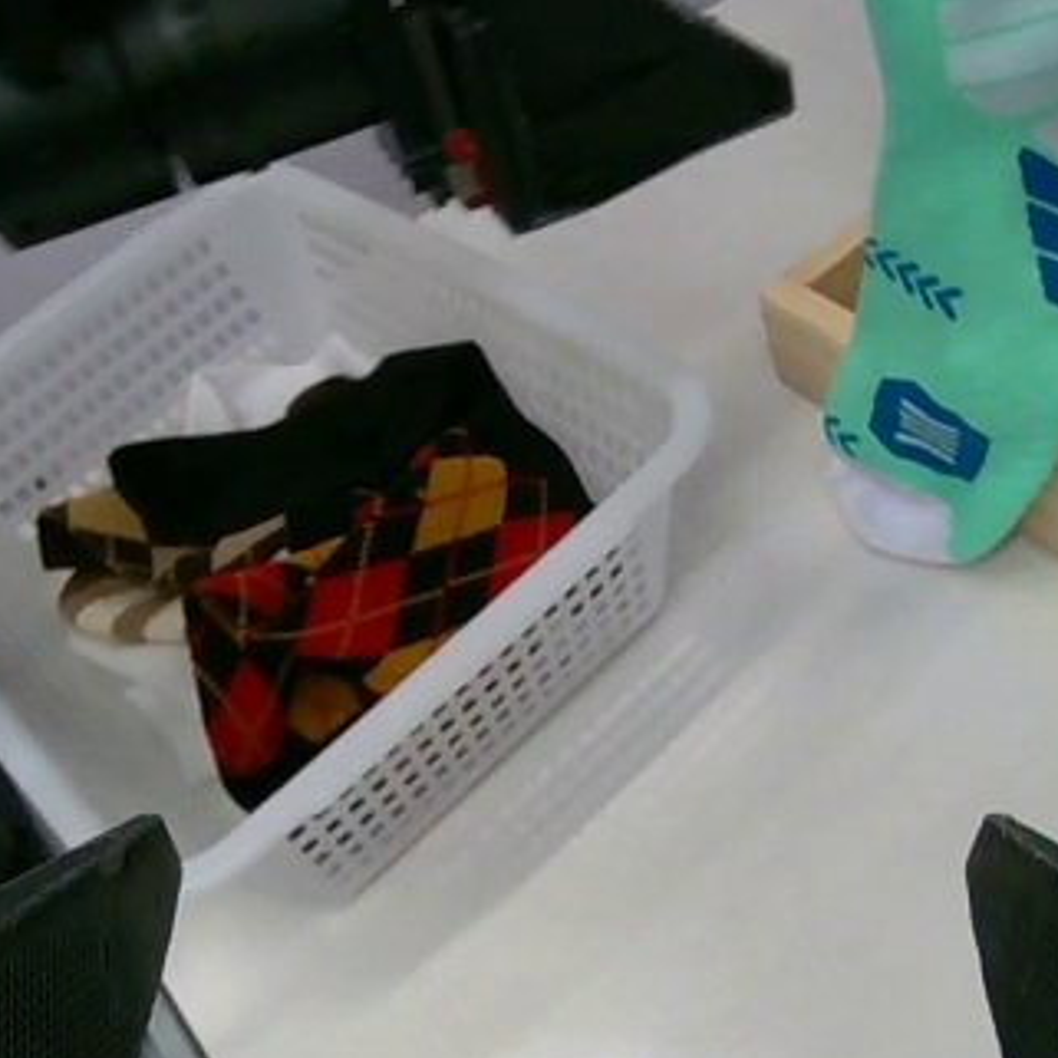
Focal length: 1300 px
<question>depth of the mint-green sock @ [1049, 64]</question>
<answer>35.7 cm</answer>
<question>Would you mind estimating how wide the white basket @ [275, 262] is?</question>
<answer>26.6 cm</answer>
